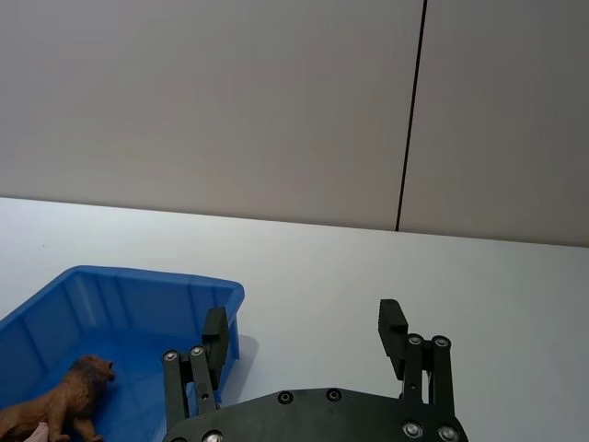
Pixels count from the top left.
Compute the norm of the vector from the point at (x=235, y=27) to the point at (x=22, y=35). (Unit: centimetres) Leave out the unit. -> 32.9
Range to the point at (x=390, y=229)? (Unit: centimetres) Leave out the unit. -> 55.7
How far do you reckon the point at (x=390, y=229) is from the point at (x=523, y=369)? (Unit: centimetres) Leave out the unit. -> 26.8
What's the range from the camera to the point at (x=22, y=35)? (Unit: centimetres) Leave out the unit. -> 53.0
